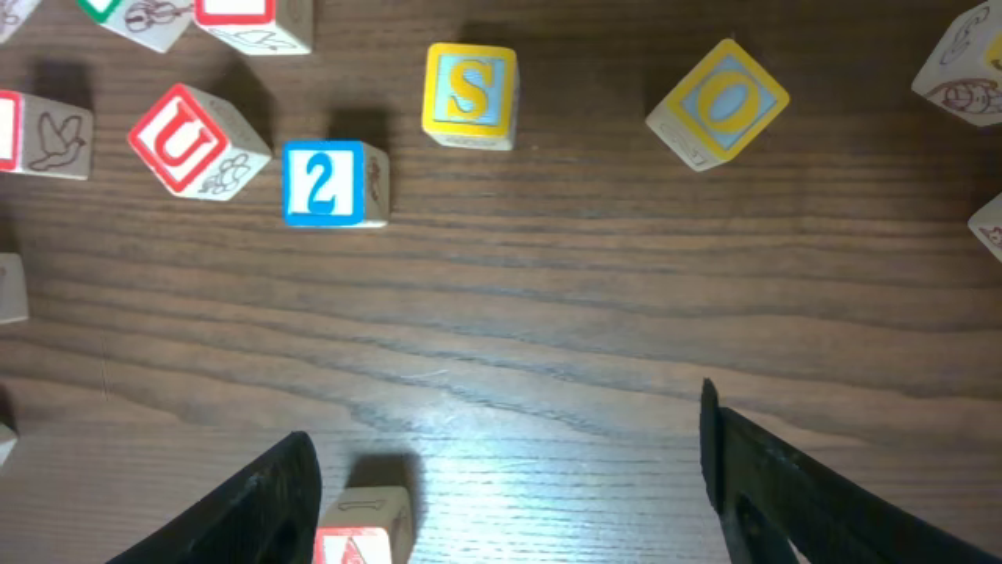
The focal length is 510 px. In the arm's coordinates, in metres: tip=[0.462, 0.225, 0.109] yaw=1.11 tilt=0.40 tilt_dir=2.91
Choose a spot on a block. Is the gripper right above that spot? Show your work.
Block: at (728, 99)
Spot straight below the gripper: (523, 354)
Offset right in the picture ~ 0.066 m
Offset up in the picture ~ 0.091 m
Picture right, in the arm's axes = (cos(yaw), sin(yaw)) = (cos(1.11), sin(1.11)) = (0.445, 0.896)
Picture up, in the arm's axes = (-sin(yaw), cos(yaw)) = (-0.896, 0.445)
Move = offset right * picture right + offset up * picture up = 0.066 * (0.445, 0.896) + 0.091 * (-0.896, 0.445) = (-0.052, 0.100) m
Goal = tip + move = (0.462, 0.225) + (-0.052, 0.100) = (0.410, 0.325) m
Length of the move = sqrt((-0.052)**2 + 0.100**2) = 0.113 m
Lined up (within 0.02 m)? 0.113 >= 0.02, so no
